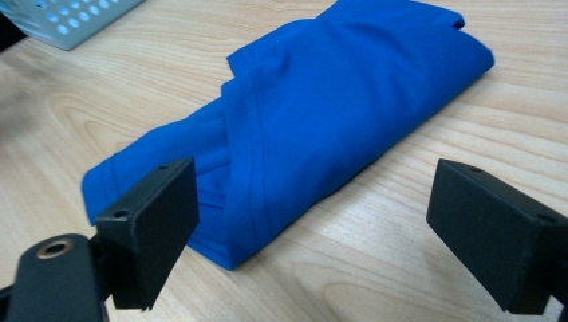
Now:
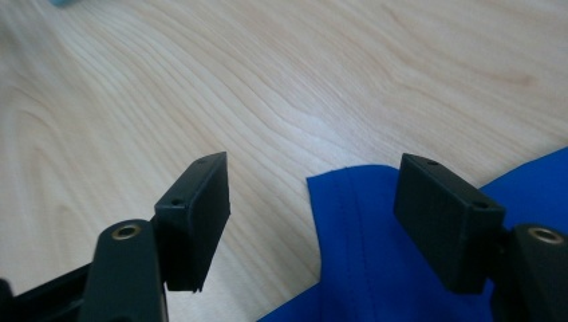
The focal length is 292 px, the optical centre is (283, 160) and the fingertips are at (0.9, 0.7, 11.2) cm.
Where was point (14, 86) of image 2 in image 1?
[46, 90]
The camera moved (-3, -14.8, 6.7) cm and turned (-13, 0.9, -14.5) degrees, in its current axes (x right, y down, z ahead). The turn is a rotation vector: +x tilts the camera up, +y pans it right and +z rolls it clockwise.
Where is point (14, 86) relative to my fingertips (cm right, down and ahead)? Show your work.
Match in image 1: (46, 90)
Lens distortion: small
Corrected for the turn = (46, 90) rotated by (13, -0.9, 14.5) degrees = (48, -54)
Disparity in y = -54 − 86 = -140 px
Pixels from centre = -54 − 160 = -214 px
Depth = (focal length × move down − pixels from centre × move ahead) ÷ disparity = (292 × (-14.8) − (-214) × 6.7) ÷ (-140) = (-4321.6 − (-1433.8)) ÷ (-140) = -2887.8 ÷ (-140) = 20.6 cm
Right of the camera ≈ -19.2 cm
Down from the camera ≈ -5.3 cm
Offset = (right, down, depth) − fingertips = (-19.2, -5.3, 20.6) − (0.9, 0.7, 11.2) = (-20.1, -6.0, 9.4) cm
If I closed now, would that point be between the fingertips? no
